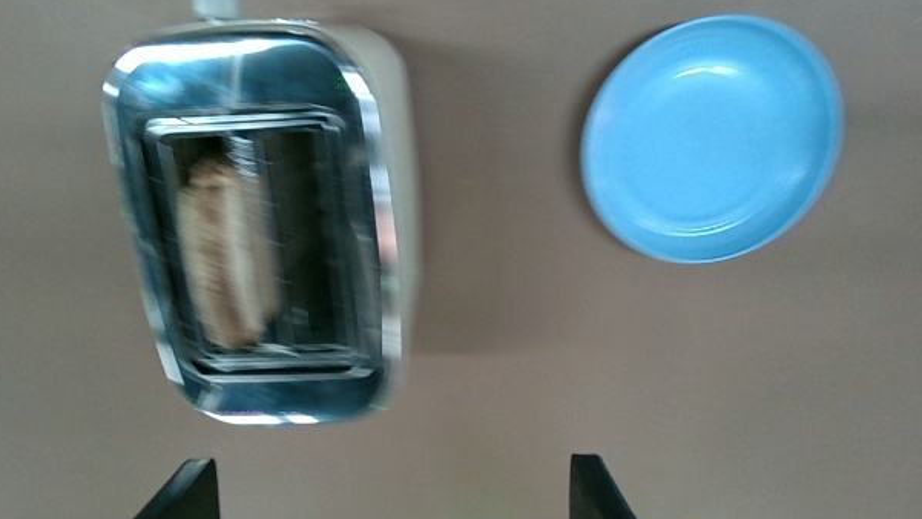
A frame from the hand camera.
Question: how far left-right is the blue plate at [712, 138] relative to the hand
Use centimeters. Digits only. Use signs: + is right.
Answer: 23.5

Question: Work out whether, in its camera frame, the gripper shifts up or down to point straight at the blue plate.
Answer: up

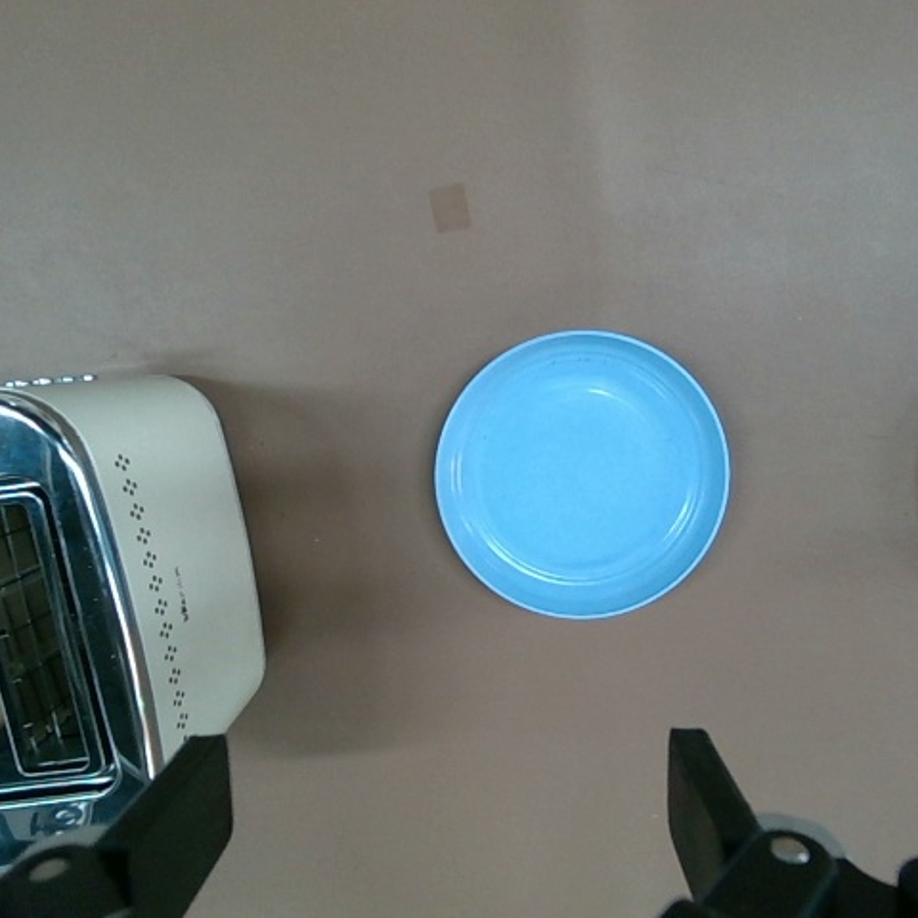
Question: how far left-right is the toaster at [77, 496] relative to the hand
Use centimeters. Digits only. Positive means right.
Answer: -19.1

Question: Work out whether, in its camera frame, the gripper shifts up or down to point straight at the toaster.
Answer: up

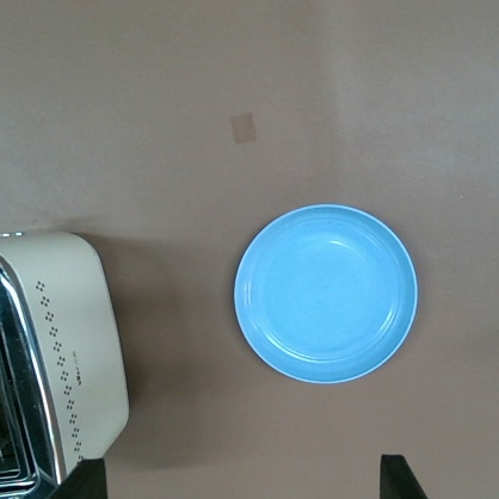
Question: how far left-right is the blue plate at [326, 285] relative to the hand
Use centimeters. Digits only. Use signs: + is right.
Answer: 6.6

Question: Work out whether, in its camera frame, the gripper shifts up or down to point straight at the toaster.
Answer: up

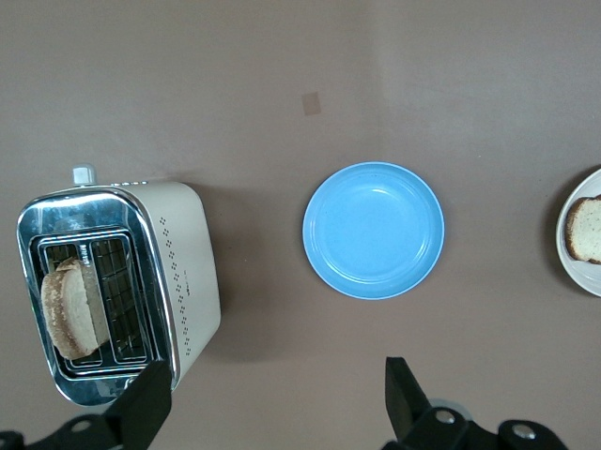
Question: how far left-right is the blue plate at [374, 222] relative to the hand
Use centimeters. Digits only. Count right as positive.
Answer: 11.2

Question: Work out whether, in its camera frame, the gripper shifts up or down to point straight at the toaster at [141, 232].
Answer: up

